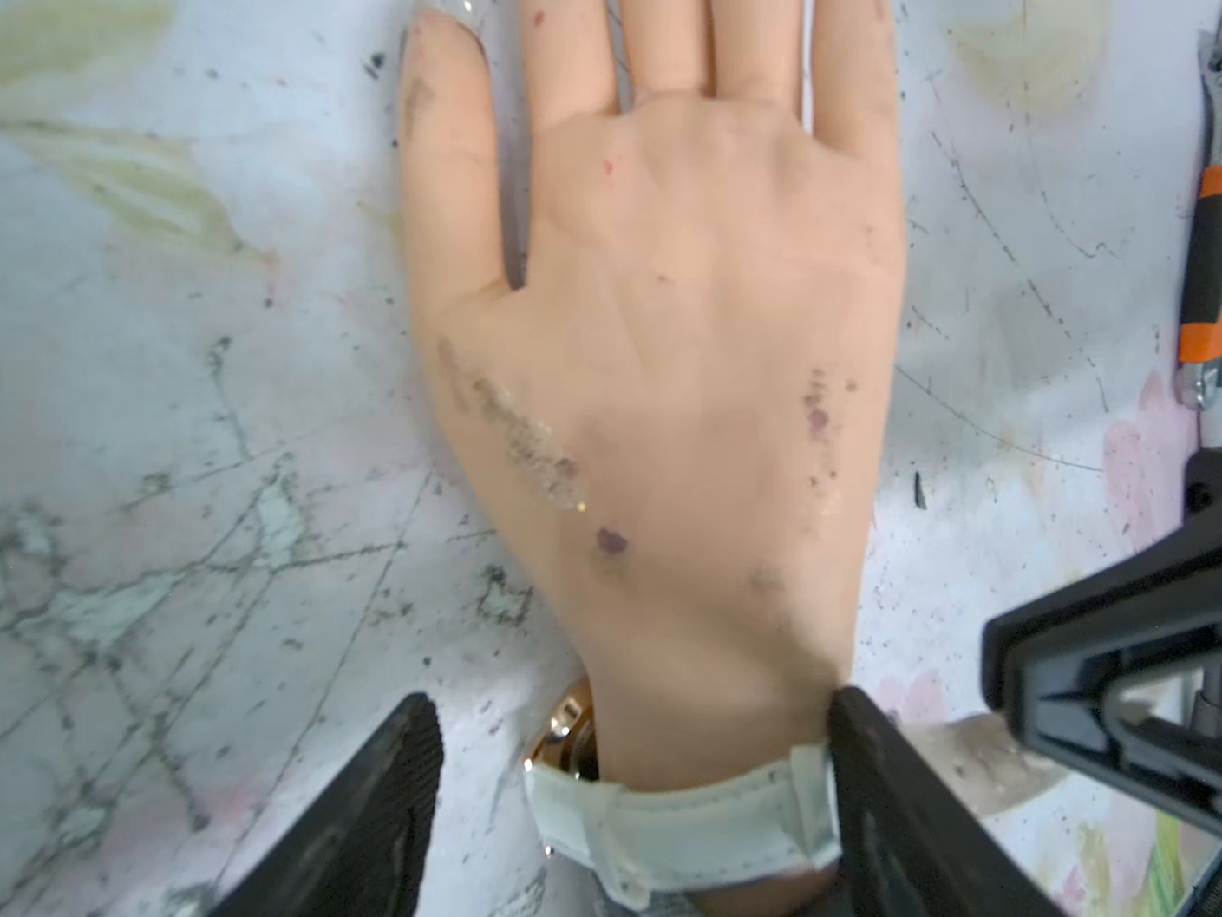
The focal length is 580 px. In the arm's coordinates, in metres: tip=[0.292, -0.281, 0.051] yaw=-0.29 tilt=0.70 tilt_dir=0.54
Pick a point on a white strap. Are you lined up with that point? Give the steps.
White strap: at (745, 829)
Spot straight below the gripper: (579, 674)
Offset right in the picture ~ 0.019 m
Offset up in the picture ~ -0.018 m
Picture right, in the arm's axes = (cos(yaw), sin(yaw)) = (cos(-0.29), sin(-0.29)) = (0.958, -0.286)
Picture up, in the arm's axes = (-sin(yaw), cos(yaw)) = (0.286, 0.958)
Move = offset right * picture right + offset up * picture up = 0.019 * (0.958, -0.286) + (-0.018) * (0.286, 0.958) = (0.013, -0.023) m
Target = tip + move = (0.292, -0.281) + (0.013, -0.023) = (0.305, -0.304) m
Distance to move = sqrt(0.013**2 + (-0.023)**2) = 0.026 m
Lined up (within 0.02 m)? 0.026 >= 0.02, so no
